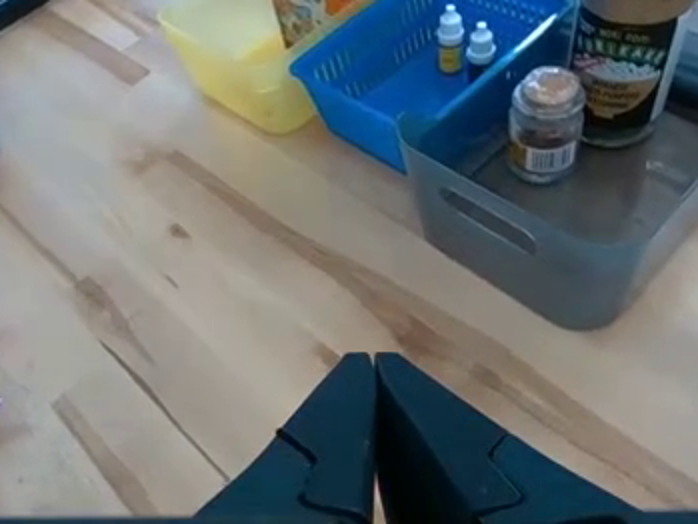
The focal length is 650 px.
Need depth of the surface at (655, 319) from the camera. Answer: ~33.9 cm.
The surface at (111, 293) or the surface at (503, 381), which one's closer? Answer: The surface at (503, 381).
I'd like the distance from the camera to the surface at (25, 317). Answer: ~40.4 cm.
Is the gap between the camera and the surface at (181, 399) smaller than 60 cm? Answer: Yes.
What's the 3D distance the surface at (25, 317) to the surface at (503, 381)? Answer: ~29.3 cm.
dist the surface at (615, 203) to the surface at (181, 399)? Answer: ~27.1 cm.
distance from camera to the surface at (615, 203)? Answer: ~38.5 cm.
